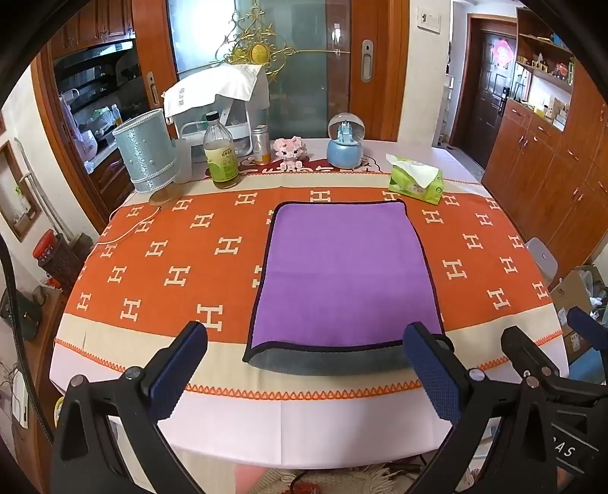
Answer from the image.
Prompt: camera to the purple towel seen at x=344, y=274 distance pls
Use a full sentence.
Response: The z-distance from the camera to the purple towel seen at x=344, y=274 is 382 mm.

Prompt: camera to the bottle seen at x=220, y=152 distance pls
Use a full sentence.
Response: The z-distance from the camera to the bottle seen at x=220, y=152 is 485 mm.

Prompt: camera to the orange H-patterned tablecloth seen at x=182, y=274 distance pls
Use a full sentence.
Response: The z-distance from the camera to the orange H-patterned tablecloth seen at x=182, y=274 is 396 mm.

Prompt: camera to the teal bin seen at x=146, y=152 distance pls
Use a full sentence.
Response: The z-distance from the camera to the teal bin seen at x=146, y=152 is 401 mm.

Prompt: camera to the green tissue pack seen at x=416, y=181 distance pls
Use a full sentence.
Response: The z-distance from the camera to the green tissue pack seen at x=416, y=181 is 456 mm.

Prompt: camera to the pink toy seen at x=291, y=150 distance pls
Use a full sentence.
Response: The z-distance from the camera to the pink toy seen at x=291, y=150 is 582 mm.

